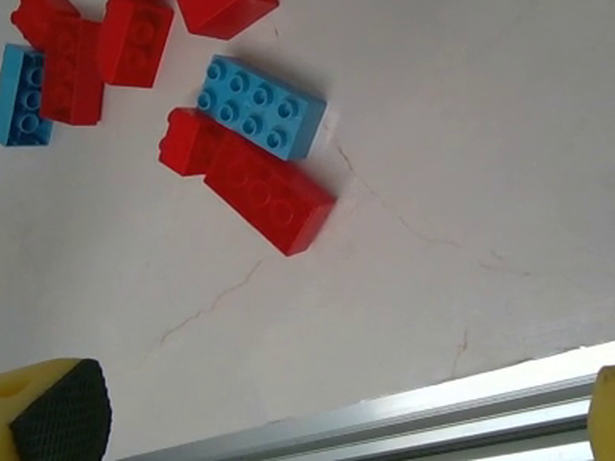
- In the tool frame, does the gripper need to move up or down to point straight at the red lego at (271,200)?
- In the gripper's frame, the vertical direction toward the red lego at (271,200) is down.
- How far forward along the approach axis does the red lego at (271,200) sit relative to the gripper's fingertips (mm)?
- Along the tool axis, the red lego at (271,200) sits beyond the tool tip by 198 millimetres.
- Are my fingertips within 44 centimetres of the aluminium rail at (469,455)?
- yes
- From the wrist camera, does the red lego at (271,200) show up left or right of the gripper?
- In this image, the red lego at (271,200) sits on the gripper's left.
